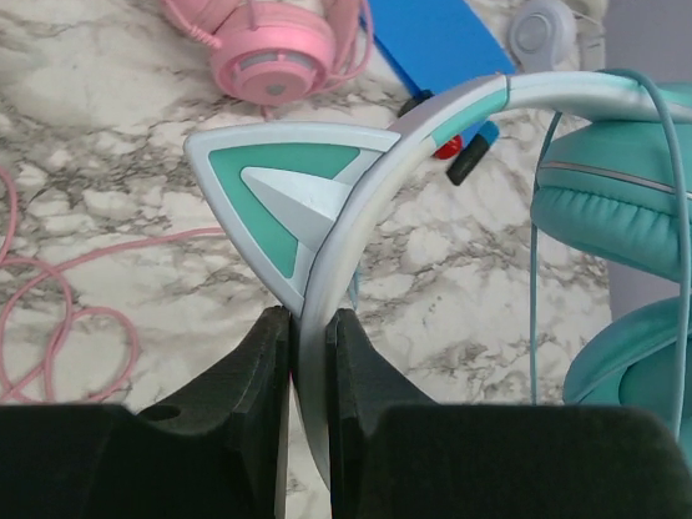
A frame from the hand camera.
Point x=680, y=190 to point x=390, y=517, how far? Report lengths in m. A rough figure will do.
0.12 metres
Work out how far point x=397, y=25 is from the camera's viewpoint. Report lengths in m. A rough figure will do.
0.55 metres
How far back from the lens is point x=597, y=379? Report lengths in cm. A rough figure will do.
19 centimetres
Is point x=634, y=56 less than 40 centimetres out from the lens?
no
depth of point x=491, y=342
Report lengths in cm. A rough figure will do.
62 centimetres
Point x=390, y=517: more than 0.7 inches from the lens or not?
yes
